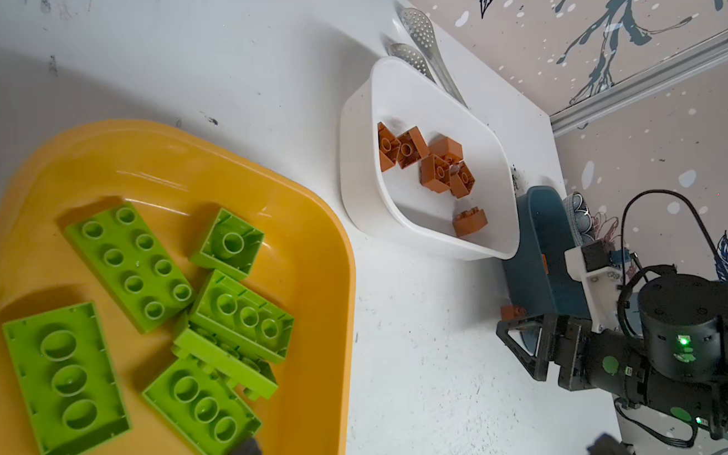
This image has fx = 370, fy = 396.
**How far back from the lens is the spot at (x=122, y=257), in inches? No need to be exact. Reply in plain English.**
From where the picture was taken, the spot at (x=122, y=257) is about 9 inches away.

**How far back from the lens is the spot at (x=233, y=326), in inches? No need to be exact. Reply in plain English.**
From where the picture was taken, the spot at (x=233, y=326) is about 10 inches away.

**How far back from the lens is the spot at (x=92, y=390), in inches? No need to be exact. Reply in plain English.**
From where the picture was taken, the spot at (x=92, y=390) is about 8 inches away.

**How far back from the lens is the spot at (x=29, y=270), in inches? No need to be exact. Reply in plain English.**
From where the picture was taken, the spot at (x=29, y=270) is about 8 inches away.

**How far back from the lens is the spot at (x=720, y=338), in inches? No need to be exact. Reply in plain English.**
From where the picture was taken, the spot at (x=720, y=338) is about 9 inches away.

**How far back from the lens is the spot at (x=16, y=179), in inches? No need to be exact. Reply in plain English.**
From where the picture was taken, the spot at (x=16, y=179) is about 6 inches away.

